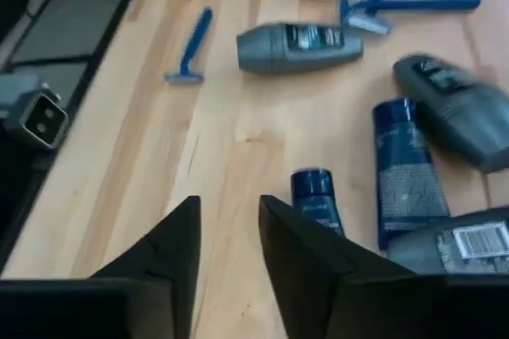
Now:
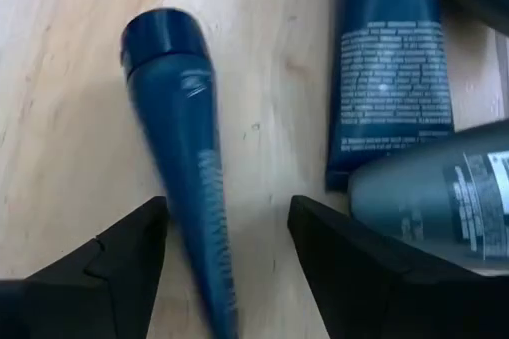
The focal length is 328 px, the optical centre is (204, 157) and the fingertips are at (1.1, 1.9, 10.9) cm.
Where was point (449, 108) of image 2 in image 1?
[444, 206]
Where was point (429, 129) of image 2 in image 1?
[435, 217]
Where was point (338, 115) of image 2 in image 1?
[381, 212]
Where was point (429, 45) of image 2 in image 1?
[427, 175]
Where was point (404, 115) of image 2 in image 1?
[418, 211]
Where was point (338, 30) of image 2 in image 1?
[377, 169]
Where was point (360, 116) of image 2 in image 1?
[393, 212]
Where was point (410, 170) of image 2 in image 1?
[418, 238]
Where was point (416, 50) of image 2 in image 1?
[419, 178]
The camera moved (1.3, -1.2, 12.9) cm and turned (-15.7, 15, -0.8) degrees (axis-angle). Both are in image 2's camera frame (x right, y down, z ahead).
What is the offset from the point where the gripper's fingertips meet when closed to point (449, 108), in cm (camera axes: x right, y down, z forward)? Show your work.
Match in image 1: (444, 206)
Lens distortion: small
With the camera's turn undone = (444, 206) rotated by (15.7, -15, 0.8) degrees = (330, 117)
Shift in x = 330 - 449 = -119 px
Pixels from centre = 330 - 204 = 126 px
Depth = (focal length * move right - pixels from centre * move ahead) / shift = (328 * 1.3 - 126 * 12.9) / (-119) = (426.4 - 1625.4) / (-119) = -1199 / (-119) = 10.1 cm
Right of the camera ~ 7.7 cm
Down from the camera ~ -1.5 cm
Offset = (right, down, depth) - fingertips = (7.7, -1.5, 10.1) - (1.1, 1.9, 10.9) = (6.6, -3.4, -0.8) cm
Is that point where the fingertips would close? no
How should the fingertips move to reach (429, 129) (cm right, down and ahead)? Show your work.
Match in image 1: (435, 217)
Lens distortion: small
With the camera's turn undone = (435, 217) rotated by (15.7, -15, 0.8) degrees = (322, 126)
Shift in x = 322 - 429 = -107 px
Pixels from centre = 322 - 204 = 118 px
Depth = (focal length * move right - pixels from centre * move ahead) / shift = (328 * 1.3 - 118 * 12.9) / (-107) = (426.4 - 1522.2) / (-107) = -1095.8 / (-107) = 10.2 cm
Right of the camera = (x - centre x) * depth / focal length = (429 - 204) * 10.2 / 328 = 7.0 cm
Down from the camera = (y - centre y) * depth / focal length = (129 - 157) * 10.2 / 328 = -0.9 cm
Offset = (right, down, depth) - fingertips = (7.0, -0.9, 10.2) - (1.1, 1.9, 10.9) = (5.9, -2.8, -0.7) cm
Is that point where the fingertips would close? no
